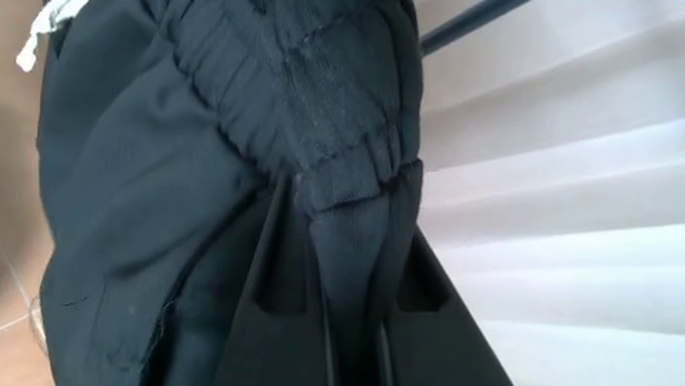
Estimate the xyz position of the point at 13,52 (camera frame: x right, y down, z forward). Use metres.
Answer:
(-0.786, -0.338, 1.010)

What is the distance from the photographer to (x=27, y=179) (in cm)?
99.4

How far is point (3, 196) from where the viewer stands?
3.141ft

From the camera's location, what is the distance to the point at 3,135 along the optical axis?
3.201ft

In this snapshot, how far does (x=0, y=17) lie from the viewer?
100.8 cm

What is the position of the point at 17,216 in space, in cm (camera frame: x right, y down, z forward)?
(-74.1, 5.4, 97.0)

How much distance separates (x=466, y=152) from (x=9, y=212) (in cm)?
100.7

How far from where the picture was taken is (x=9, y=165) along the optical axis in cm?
97.4

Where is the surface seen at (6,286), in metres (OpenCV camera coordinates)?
(-0.746, 0.209, 0.940)

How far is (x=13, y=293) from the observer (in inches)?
37.25

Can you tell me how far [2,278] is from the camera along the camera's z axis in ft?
3.071

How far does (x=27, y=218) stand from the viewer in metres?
0.984

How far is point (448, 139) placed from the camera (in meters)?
0.964
